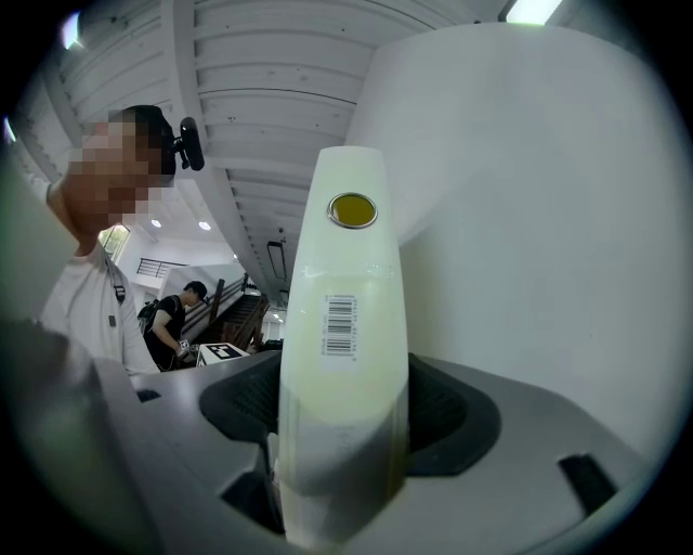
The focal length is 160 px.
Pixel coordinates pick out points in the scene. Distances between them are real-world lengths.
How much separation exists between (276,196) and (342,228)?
2.011m

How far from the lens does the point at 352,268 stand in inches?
3.36

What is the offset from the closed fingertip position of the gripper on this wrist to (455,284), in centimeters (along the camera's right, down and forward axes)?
(10.5, -4.3, 2.3)

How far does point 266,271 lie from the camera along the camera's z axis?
3.522m

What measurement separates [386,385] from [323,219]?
9.5cm

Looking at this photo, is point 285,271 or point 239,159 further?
point 285,271

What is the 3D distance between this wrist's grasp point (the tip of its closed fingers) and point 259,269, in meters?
3.658

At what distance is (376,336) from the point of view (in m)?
0.072

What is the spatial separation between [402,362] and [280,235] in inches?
102.52

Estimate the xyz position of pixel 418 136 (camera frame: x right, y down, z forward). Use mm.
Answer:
(112, -212, 195)

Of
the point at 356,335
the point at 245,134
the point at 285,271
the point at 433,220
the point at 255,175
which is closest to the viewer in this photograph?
the point at 356,335

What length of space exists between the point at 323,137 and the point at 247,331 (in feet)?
11.418

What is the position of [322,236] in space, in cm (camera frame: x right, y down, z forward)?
(-1.4, -2.1, 9.2)

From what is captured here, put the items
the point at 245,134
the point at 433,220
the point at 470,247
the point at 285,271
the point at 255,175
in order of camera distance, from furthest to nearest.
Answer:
1. the point at 285,271
2. the point at 255,175
3. the point at 245,134
4. the point at 433,220
5. the point at 470,247

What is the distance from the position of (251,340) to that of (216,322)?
3.124 feet

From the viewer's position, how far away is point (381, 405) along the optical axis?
61 millimetres

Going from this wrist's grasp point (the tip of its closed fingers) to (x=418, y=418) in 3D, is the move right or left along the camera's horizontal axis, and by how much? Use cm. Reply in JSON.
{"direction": "right", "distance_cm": 4.1}

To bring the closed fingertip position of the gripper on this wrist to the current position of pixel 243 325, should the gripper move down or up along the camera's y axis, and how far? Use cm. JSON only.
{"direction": "down", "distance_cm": 91.9}

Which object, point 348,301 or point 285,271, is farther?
point 285,271

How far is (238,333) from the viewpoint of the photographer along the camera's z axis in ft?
7.877

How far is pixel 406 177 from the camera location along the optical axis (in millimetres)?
227

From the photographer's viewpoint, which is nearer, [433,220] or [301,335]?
[301,335]

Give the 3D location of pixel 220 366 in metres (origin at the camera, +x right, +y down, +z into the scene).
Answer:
(-0.052, 0.038, 0.052)

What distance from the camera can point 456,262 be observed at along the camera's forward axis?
131 mm

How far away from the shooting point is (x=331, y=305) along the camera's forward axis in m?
0.077

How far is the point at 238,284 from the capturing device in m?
5.044

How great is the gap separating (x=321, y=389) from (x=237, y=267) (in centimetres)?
633.1
